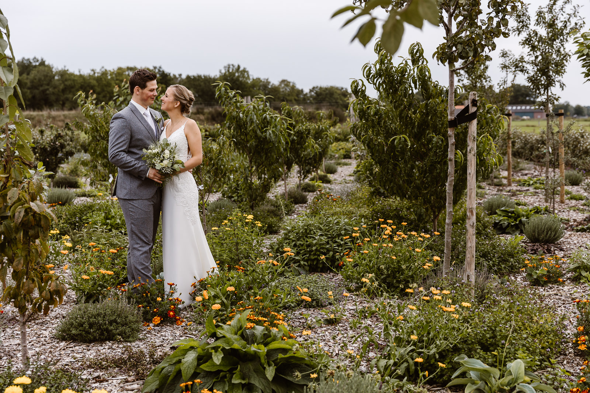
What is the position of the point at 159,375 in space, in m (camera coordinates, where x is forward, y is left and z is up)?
(2.36, 0.80, -1.06)

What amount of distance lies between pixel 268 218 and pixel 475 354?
475 cm

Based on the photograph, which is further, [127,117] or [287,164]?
[287,164]

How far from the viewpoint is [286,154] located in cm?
816

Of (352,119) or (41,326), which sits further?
(352,119)

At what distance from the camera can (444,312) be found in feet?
9.39

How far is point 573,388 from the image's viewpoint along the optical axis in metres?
2.30

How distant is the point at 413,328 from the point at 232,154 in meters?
4.25

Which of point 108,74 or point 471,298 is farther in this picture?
point 108,74

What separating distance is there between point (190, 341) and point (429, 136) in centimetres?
396

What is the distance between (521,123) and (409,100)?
41041 millimetres

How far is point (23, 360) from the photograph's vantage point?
2.47 metres

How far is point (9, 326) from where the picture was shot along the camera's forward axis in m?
3.36

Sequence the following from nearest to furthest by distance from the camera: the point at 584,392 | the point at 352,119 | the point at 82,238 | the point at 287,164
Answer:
the point at 584,392 < the point at 82,238 < the point at 287,164 < the point at 352,119

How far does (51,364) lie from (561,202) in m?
10.2

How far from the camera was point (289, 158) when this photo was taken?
371 inches

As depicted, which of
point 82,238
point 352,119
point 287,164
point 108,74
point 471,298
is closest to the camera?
point 471,298

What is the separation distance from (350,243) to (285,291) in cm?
154

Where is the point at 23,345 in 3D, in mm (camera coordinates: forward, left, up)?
(2471, 1685, -925)

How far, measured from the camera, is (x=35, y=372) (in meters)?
2.34

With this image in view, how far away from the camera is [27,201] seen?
2193mm

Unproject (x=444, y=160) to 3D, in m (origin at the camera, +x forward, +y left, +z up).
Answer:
(5.20, -1.95, 0.47)

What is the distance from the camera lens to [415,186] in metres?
5.44
